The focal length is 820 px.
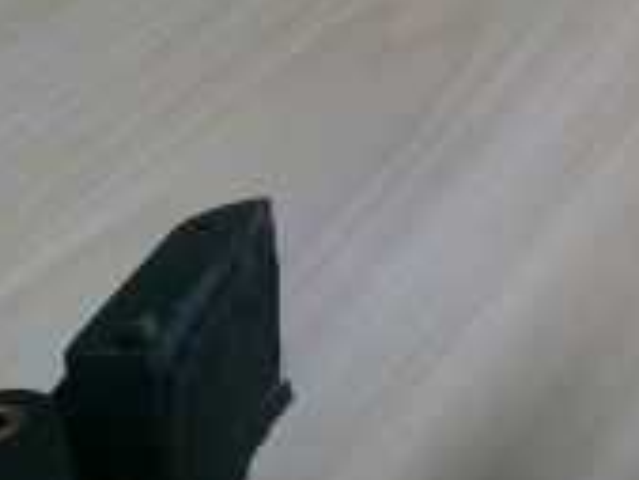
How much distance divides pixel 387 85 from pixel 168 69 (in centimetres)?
5.3

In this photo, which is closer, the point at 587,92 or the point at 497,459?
the point at 497,459

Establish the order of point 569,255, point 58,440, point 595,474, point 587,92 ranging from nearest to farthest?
point 58,440
point 595,474
point 569,255
point 587,92

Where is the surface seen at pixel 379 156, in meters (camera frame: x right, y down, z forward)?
(0.014, -0.019, 0.188)

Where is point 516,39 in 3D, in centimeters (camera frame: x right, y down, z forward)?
(5.0, -5.1, 20.2)

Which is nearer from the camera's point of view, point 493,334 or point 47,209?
point 493,334

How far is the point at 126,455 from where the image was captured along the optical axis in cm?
7.3

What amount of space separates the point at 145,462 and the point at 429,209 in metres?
0.117

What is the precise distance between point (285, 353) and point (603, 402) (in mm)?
63

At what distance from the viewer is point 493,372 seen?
161mm

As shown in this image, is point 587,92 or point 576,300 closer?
point 576,300

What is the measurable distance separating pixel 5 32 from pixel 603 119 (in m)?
0.149

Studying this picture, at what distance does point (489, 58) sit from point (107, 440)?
0.153 meters

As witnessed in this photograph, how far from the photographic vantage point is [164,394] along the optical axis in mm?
71

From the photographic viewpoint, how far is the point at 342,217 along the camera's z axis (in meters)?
0.181

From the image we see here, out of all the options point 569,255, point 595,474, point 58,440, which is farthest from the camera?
point 569,255

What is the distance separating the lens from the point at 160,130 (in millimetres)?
197

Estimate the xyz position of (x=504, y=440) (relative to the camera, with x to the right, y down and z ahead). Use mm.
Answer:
(35, 38, 154)

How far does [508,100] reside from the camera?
193 millimetres

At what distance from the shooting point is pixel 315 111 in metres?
0.196

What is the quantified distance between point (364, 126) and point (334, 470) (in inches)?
3.12

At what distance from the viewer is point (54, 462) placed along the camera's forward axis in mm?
67

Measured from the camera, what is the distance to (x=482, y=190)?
18.1 centimetres
